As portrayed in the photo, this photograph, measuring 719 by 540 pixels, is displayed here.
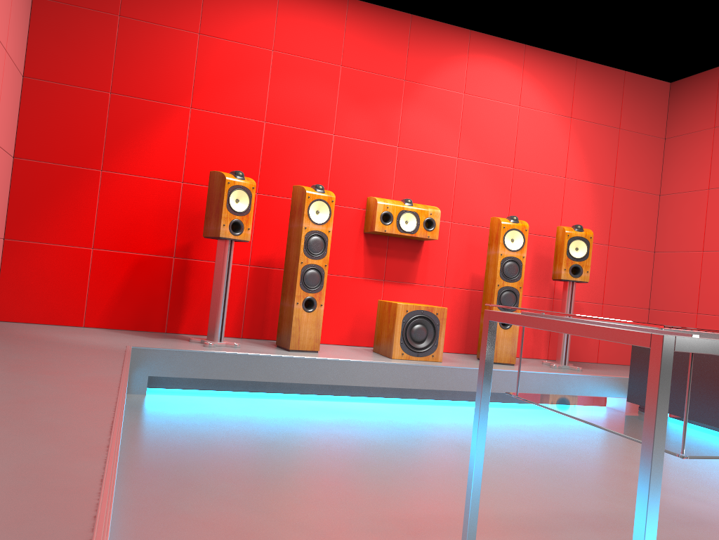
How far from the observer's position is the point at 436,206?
474 cm

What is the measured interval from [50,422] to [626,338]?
145cm

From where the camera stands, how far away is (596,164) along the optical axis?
5225mm

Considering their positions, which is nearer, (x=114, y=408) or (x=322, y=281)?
(x=114, y=408)

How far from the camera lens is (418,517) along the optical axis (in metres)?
1.94

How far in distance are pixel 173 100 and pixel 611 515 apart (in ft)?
11.4

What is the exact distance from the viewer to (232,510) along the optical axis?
72.7 inches

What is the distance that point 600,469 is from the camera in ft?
9.07

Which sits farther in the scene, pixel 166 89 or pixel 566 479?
pixel 166 89

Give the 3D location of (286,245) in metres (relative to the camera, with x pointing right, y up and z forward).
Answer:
(-0.47, 0.16, 4.01)

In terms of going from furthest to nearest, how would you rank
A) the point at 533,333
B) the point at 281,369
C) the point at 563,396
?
1. the point at 533,333
2. the point at 281,369
3. the point at 563,396

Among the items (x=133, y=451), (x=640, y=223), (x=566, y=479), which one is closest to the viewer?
(x=133, y=451)

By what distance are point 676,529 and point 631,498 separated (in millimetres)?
304

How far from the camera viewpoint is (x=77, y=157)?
3.92 meters

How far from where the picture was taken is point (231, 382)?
3665 mm

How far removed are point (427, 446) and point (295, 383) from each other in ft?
3.87

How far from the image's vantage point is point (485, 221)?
16.0 feet

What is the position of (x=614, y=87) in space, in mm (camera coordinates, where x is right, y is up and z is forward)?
(2164, 1545, 5278)

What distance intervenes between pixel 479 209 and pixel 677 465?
2417mm

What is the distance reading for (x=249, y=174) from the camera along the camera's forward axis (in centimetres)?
427

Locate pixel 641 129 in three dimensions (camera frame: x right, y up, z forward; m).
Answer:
(2.43, 1.22, 5.38)

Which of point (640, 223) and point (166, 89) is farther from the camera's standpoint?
point (640, 223)

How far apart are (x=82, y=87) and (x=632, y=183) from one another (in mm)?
4358
